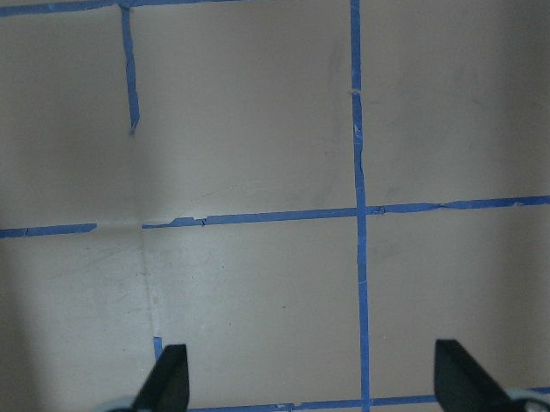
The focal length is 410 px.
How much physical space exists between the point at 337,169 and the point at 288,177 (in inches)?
2.18

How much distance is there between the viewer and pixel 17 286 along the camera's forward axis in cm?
47.7

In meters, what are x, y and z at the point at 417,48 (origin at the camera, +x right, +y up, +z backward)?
(0.151, 0.167, -0.429)

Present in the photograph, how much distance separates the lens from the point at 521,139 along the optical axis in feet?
1.464

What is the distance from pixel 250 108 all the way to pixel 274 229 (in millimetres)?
137

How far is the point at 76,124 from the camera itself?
0.444 m

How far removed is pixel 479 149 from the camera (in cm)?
44.8

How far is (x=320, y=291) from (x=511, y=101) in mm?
299

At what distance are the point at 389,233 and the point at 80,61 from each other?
1.269 feet

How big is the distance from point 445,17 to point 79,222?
18.02 inches

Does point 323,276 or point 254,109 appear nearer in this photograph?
point 254,109

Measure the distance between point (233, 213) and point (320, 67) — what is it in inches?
7.31

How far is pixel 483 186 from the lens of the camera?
0.456 m

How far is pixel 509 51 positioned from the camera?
0.429 metres

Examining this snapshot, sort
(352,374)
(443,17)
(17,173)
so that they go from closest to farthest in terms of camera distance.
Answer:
1. (443,17)
2. (17,173)
3. (352,374)

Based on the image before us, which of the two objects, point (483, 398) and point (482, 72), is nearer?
point (483, 398)

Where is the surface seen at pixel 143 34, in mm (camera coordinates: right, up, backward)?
(-138, 180, -427)

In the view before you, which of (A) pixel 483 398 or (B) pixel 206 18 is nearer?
(A) pixel 483 398

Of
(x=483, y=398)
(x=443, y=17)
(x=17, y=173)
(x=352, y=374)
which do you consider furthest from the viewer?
(x=352, y=374)

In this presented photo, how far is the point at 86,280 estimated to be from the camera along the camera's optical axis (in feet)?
1.559

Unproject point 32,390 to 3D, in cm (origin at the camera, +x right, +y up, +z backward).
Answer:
(-29.8, -22.8, -49.9)

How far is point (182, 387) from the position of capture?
13.8 centimetres

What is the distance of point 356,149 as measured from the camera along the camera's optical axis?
449 millimetres
